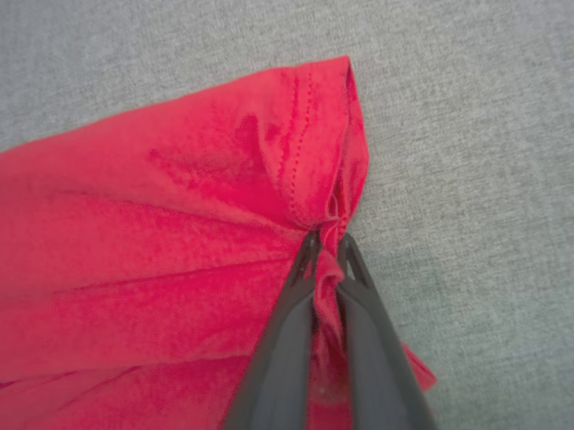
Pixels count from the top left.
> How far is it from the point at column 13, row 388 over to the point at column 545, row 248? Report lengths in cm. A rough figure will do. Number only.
20
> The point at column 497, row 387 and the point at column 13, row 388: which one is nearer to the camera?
point at column 497, row 387
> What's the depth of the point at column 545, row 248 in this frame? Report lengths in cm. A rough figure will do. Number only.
9
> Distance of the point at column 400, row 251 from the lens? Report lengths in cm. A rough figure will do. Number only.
10
